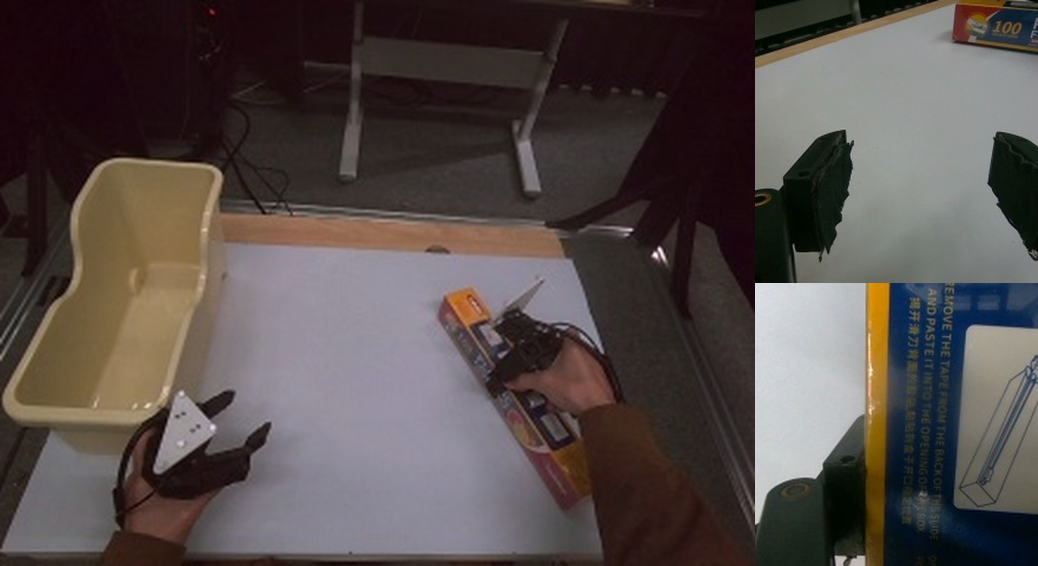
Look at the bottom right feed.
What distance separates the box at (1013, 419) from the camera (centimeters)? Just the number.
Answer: 6.6
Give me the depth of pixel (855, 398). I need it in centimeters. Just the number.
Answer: 13.0
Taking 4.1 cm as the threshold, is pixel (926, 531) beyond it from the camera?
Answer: Yes.
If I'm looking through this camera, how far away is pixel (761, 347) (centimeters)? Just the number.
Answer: 13.4
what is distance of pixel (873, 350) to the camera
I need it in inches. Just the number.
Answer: 2.7
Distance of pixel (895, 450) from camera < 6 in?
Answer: Yes.
